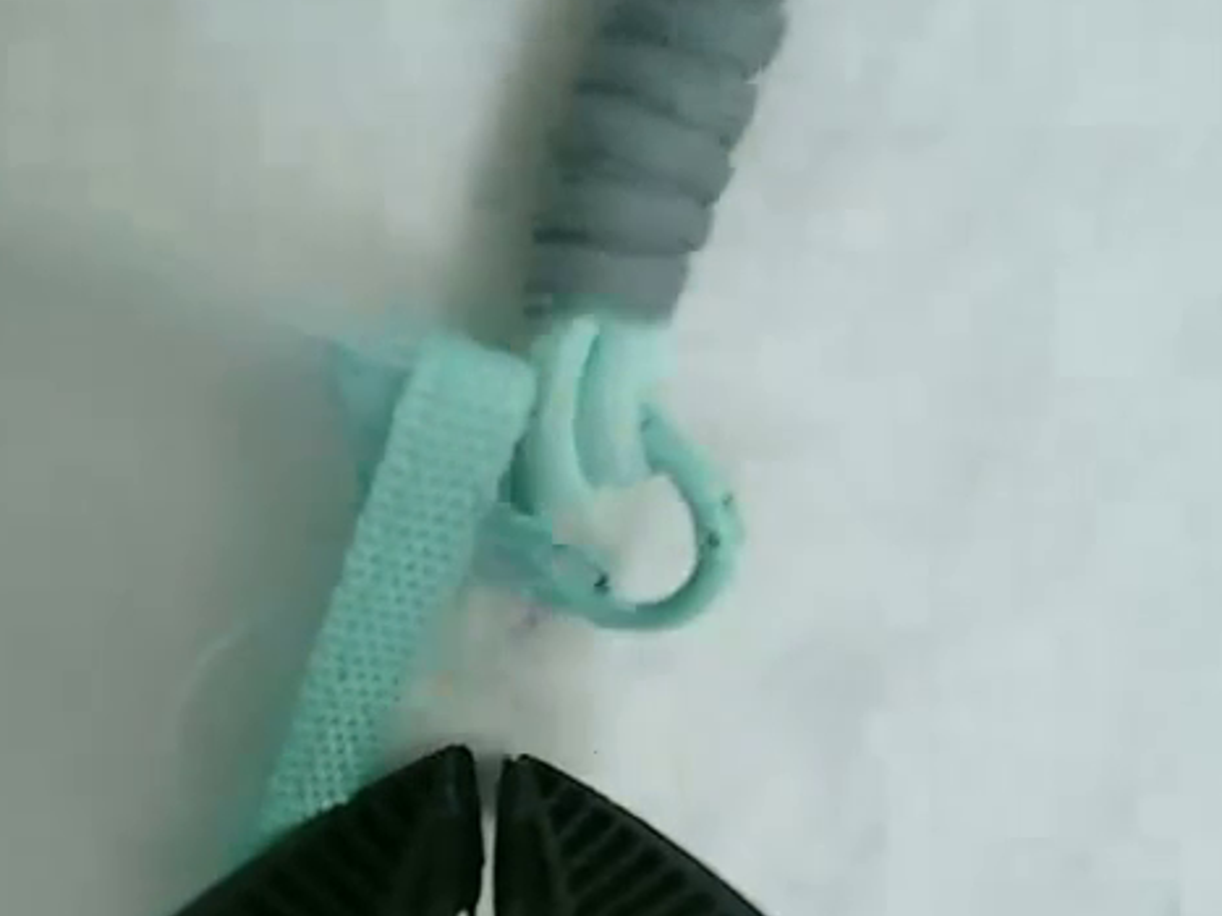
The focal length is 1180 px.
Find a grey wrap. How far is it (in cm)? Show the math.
Pixel: (694, 24)
Edge pixels: (570, 102), (731, 157)
Size in the image = √((731 − 570)² + (157 − 102)²) = 170 px
True size ≈ 1.9 cm
Distance = focal length × true size / size in the image = 1180 × 1.9 / 170 = 13.2 cm
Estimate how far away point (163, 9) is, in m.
0.131
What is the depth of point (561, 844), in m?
0.118
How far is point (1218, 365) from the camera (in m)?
0.154
